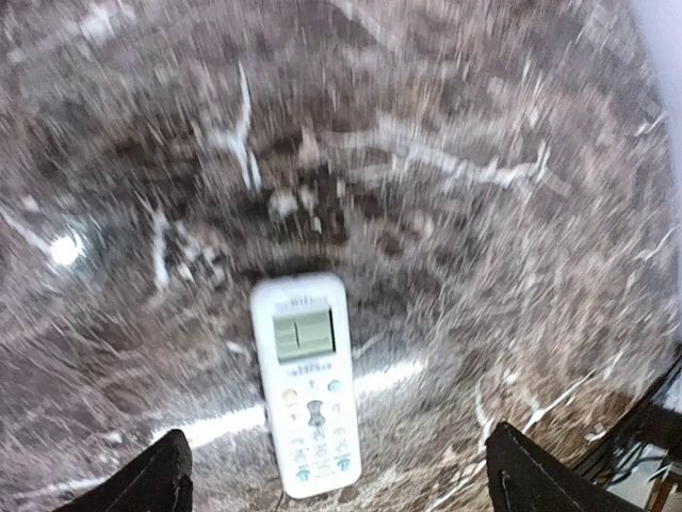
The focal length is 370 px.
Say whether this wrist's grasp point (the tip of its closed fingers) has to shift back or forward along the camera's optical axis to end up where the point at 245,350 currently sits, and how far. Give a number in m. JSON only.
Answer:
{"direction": "forward", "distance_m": 0.105}

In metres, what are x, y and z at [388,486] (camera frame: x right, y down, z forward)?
(0.042, 0.170, 0.233)

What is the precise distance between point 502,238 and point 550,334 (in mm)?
110

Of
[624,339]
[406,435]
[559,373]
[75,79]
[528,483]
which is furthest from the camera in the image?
[624,339]

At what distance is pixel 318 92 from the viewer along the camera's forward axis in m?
0.206

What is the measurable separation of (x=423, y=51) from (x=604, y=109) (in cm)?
26.4

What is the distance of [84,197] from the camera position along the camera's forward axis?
0.540ft

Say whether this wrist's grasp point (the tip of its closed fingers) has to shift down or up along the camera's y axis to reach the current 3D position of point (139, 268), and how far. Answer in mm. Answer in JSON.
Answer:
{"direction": "up", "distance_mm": 48}

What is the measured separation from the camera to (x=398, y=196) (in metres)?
0.225

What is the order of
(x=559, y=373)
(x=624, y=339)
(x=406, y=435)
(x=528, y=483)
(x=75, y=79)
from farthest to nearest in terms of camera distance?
(x=624, y=339)
(x=559, y=373)
(x=406, y=435)
(x=75, y=79)
(x=528, y=483)

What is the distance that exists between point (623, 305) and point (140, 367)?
0.479m

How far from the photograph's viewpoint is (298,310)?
18.5 cm

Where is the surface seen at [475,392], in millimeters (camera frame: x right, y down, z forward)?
(111, 104, 255)

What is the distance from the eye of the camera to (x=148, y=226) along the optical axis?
17.8 cm

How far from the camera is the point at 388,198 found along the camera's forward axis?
223 millimetres

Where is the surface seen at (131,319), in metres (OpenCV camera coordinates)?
(-0.108, 0.033, 0.176)

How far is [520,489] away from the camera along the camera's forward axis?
0.072m

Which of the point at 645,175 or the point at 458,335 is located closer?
the point at 458,335

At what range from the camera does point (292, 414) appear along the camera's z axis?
0.187 metres

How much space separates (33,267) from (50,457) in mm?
119

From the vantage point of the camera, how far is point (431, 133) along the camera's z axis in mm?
233

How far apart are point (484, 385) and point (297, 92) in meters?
0.249

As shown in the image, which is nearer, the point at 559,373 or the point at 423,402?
the point at 423,402

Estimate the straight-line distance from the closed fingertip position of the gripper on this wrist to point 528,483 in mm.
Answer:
51

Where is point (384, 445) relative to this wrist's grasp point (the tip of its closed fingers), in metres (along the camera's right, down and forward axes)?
(0.034, 0.076, 0.138)

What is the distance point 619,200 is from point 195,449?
0.469 meters

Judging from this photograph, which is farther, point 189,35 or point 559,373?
point 559,373
